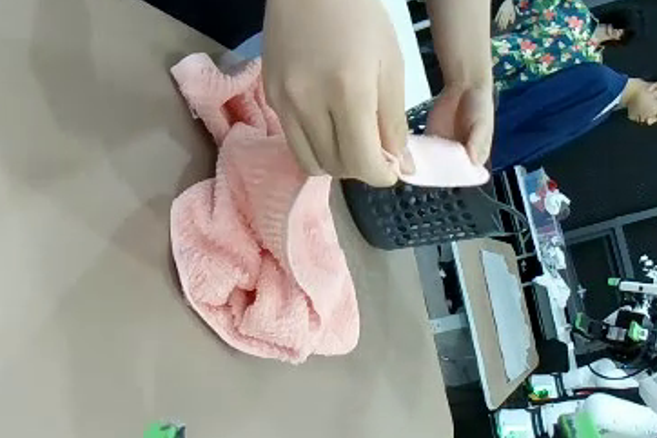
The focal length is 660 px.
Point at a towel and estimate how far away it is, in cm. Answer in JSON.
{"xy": [271, 233], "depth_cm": 63.4}
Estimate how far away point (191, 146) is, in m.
0.640
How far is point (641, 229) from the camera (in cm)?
454.9
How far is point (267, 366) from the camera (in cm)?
67.5
